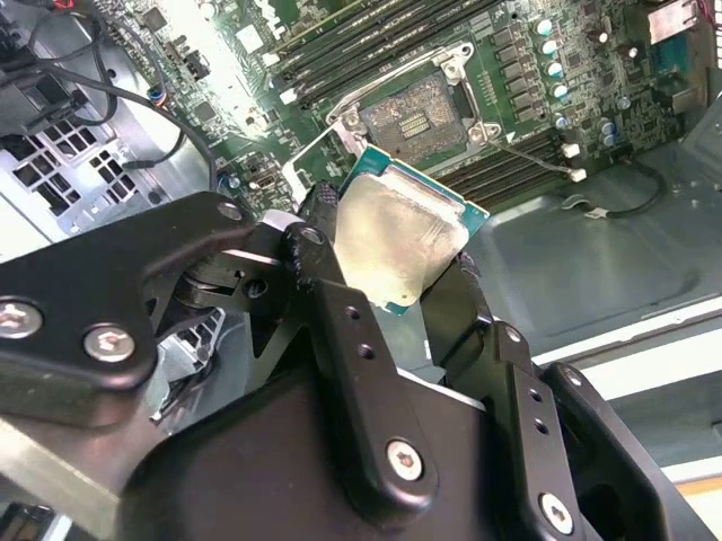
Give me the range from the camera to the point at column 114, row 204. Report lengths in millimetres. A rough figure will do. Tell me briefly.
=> Around 310 millimeters.
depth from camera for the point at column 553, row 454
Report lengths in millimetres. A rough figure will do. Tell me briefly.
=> 79 millimeters, roughly.
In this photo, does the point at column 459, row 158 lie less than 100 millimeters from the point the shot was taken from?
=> No
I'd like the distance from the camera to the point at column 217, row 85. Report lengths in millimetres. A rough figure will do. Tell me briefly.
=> Depth: 290 millimeters.
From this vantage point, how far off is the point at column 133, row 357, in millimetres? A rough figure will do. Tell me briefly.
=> I'd estimate 61 millimeters.
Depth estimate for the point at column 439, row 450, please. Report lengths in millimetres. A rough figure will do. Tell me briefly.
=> Somewhere near 75 millimeters.
